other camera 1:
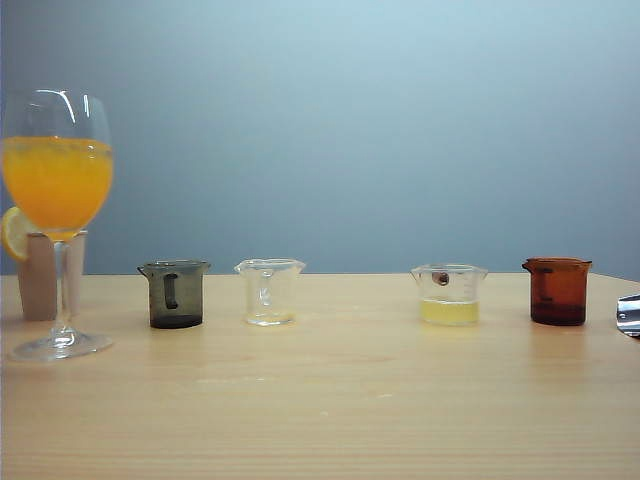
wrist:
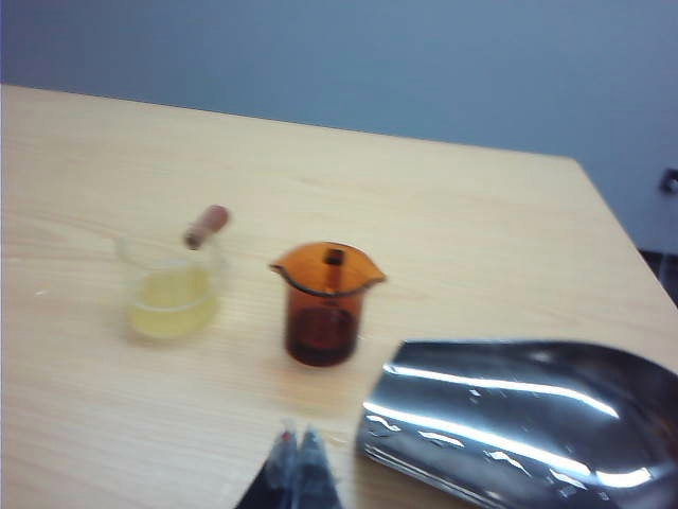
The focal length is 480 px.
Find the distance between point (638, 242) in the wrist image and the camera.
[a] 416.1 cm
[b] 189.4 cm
[b]
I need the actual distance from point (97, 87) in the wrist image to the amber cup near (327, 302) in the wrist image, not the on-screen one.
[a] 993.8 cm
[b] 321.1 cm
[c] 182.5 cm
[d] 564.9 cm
[c]
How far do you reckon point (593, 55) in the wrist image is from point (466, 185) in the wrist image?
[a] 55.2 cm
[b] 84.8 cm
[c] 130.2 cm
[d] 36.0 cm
[c]
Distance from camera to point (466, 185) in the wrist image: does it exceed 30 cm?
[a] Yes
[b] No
[a]
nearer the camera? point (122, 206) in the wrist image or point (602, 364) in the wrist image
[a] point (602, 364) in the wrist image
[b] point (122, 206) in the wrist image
[a]
